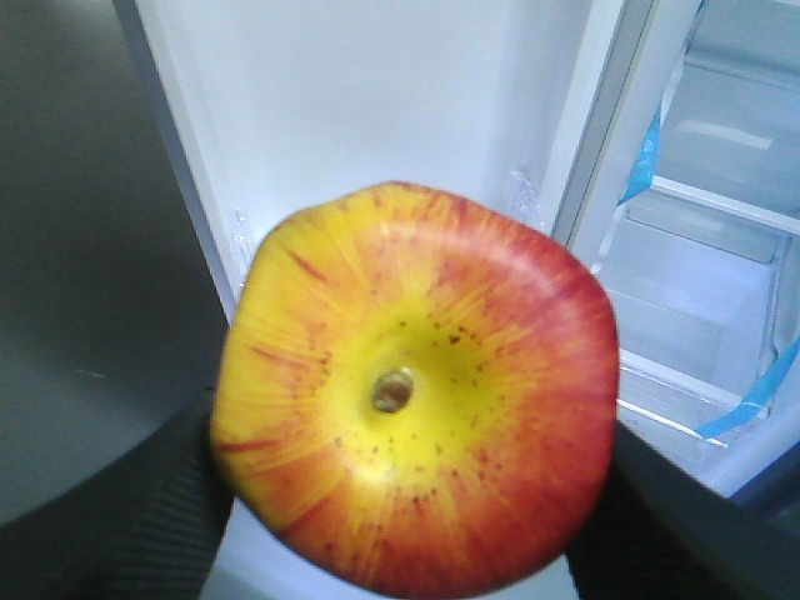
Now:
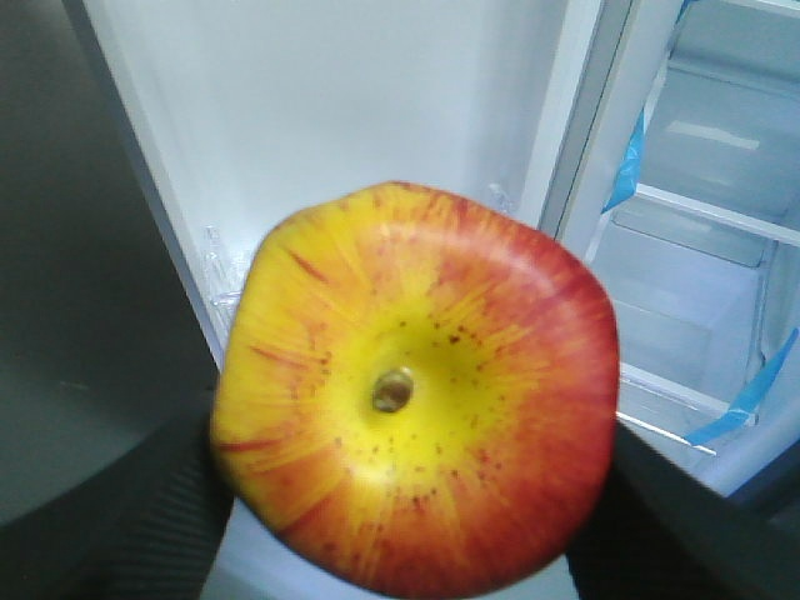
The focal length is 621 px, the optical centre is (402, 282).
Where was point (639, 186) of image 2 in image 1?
[655, 179]
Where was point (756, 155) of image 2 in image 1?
[770, 153]
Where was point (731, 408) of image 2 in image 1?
[744, 401]
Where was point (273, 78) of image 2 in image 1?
[304, 68]
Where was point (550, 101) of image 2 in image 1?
[573, 93]
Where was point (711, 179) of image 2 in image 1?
[726, 174]
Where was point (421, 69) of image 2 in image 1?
[448, 60]
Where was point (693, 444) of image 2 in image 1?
[704, 437]
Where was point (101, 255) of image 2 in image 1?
[119, 245]
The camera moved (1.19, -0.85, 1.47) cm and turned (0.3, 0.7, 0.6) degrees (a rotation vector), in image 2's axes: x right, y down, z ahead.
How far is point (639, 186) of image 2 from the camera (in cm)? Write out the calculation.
In image 1: (655, 179)
Lens distortion: small
Corrected for the turn = (655, 179) rotated by (-0.3, -0.7, -0.6) degrees = (645, 180)
Disparity in x = 645 - 639 = 6 px, too small to triangulate
Estimated depth ≈ 75.0 cm
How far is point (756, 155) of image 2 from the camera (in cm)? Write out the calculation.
In image 1: (770, 153)
Lens distortion: small
Corrected for the turn = (770, 153) rotated by (-0.3, -0.7, -0.6) degrees = (758, 154)
Disparity in x = 758 - 756 = 2 px, too small to triangulate
Estimated depth ≈ 96.8 cm
